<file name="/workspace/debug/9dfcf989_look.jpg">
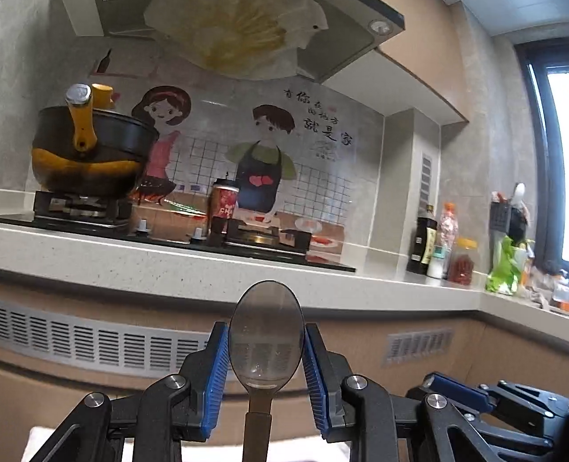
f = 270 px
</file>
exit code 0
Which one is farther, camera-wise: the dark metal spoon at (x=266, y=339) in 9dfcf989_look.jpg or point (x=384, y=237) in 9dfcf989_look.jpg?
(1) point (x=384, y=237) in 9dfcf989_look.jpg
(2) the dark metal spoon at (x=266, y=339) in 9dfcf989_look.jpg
(1)
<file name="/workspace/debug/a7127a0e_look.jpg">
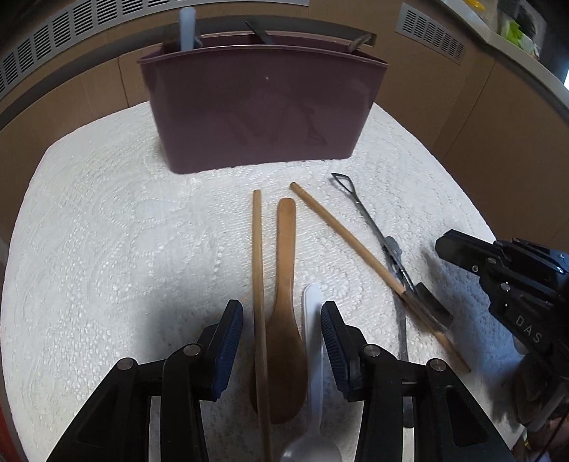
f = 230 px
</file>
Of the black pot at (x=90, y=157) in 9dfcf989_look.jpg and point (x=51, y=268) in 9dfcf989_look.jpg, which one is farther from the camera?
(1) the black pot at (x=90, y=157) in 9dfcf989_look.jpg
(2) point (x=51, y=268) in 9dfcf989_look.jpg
(1)
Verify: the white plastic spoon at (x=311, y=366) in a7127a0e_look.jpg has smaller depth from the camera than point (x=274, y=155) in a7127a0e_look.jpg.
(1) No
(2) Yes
(2)
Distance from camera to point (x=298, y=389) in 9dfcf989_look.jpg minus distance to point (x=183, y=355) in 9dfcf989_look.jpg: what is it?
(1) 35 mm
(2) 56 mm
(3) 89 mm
(3)
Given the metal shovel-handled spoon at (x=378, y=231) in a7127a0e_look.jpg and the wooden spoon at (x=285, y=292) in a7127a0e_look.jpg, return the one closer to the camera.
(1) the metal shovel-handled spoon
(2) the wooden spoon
(2)
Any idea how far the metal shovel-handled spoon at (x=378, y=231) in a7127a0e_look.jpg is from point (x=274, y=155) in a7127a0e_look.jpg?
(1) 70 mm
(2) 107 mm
(2)
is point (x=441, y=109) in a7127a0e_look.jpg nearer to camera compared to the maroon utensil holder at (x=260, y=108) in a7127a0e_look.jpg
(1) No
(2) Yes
(1)
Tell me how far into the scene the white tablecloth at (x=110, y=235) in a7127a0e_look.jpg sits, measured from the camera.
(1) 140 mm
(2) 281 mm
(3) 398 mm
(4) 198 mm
(1)
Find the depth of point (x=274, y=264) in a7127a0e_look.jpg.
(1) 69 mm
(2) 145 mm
(2)
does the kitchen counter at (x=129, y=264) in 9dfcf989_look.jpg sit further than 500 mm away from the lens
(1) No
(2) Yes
(1)
